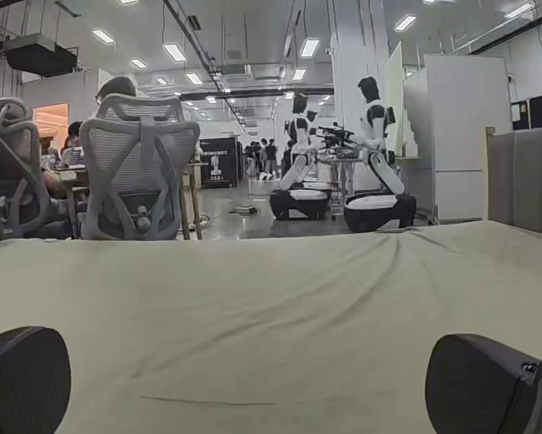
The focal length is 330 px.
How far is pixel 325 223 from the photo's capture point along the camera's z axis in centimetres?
371.0

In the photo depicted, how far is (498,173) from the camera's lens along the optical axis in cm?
106.7

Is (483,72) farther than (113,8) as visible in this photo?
No

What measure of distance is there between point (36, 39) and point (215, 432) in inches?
278.13

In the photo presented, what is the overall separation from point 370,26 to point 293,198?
4143mm

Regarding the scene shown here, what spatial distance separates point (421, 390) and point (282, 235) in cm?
293.4

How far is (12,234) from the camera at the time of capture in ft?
4.384

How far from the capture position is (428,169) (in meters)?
3.220

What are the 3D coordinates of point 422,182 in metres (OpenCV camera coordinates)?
(1.702, -0.352, 3.422)

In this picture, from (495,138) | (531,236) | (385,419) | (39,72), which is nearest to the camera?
(385,419)

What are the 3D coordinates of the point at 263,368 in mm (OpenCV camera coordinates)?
(-7, 202, 409)

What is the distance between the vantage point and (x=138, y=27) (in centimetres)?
645.4

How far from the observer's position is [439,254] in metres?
0.826

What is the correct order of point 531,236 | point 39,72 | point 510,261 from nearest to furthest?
point 510,261, point 531,236, point 39,72

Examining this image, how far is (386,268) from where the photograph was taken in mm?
769

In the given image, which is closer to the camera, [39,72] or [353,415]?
[353,415]

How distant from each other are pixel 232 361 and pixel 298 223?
3.369m

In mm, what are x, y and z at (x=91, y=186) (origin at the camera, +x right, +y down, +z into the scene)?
(-784, -119, 1280)

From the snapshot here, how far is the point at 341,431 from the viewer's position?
0.947 ft

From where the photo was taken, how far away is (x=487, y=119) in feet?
9.311

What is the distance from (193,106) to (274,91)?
2065mm

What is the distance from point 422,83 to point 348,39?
3200 millimetres

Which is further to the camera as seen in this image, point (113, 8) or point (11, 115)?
point (113, 8)
